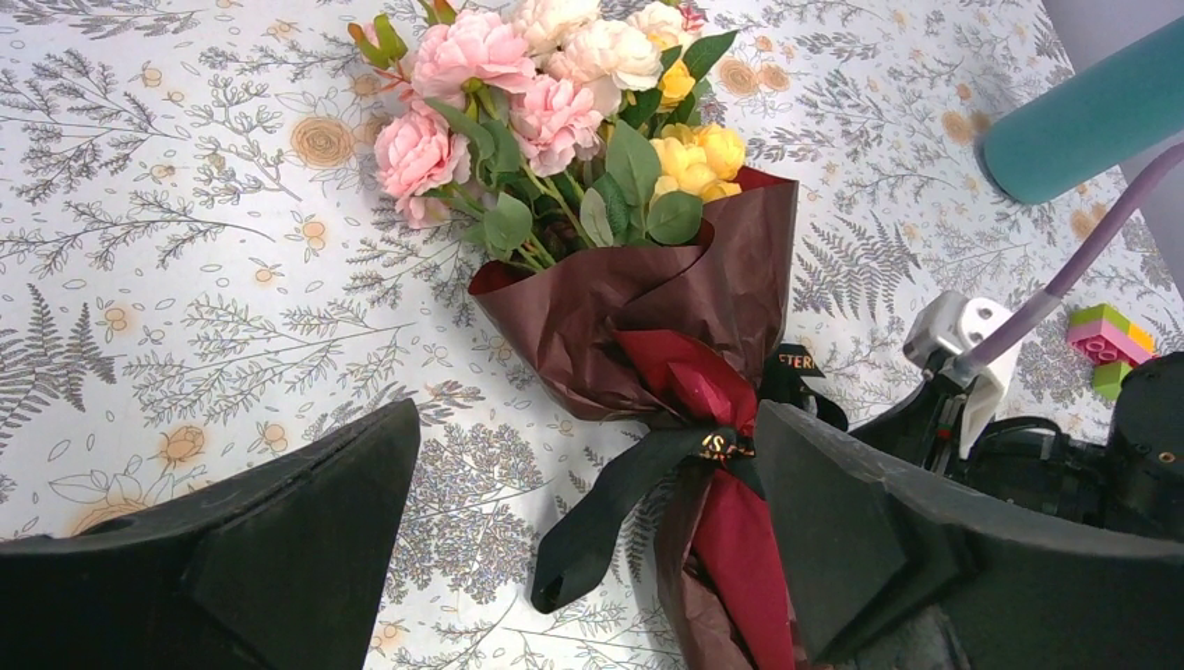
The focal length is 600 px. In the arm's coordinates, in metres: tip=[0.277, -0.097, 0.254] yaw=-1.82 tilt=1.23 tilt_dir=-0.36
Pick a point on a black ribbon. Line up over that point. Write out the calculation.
Black ribbon: at (577, 545)
Where the gripper would land: (466, 498)
Error right in the image ≈ 0.063 m
Error up in the image ≈ -0.027 m
Image right, in the arm's axes = (cos(yaw), sin(yaw)) = (cos(-1.82), sin(-1.82)) = (-0.247, -0.969)
Image up, in the arm's axes = (-sin(yaw), cos(yaw)) = (0.969, -0.247)
Move = error right × image right + error up × image up = 0.063 × (-0.247, -0.969) + (-0.027) × (0.969, -0.247) = (-0.042, -0.054) m
Target = tip + move = (0.277, -0.097) + (-0.042, -0.054) = (0.235, -0.151) m
Length of the move = √((-0.042)² + (-0.054)²) = 0.068 m
Lined up before moving (within 0.02 m)? 0.068 ≥ 0.02, so no
